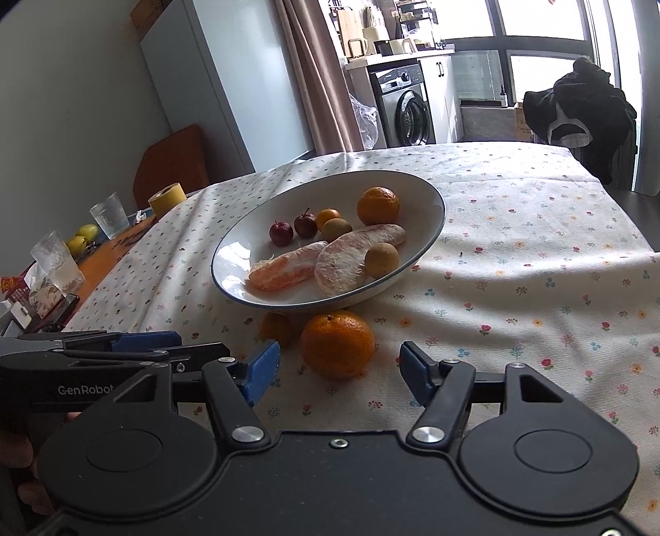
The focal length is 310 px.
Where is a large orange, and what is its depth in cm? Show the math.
Position in the image: (337, 343)
Opposite edges: (300, 344), (374, 344)
Apparent size = 374 - 300 = 74 px
Physical size ≈ 4.1 cm
Distance = focal length × physical size / apparent size = 310 × 4.1 / 74 = 17.2 cm
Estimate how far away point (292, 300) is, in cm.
23.3
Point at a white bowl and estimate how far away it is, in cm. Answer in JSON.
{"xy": [429, 194], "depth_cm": 25.2}
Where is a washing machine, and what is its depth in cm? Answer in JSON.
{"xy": [406, 109], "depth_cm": 164.6}
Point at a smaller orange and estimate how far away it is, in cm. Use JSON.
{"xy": [275, 328], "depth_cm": 20.2}
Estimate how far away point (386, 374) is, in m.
0.17
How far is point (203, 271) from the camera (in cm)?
32.1
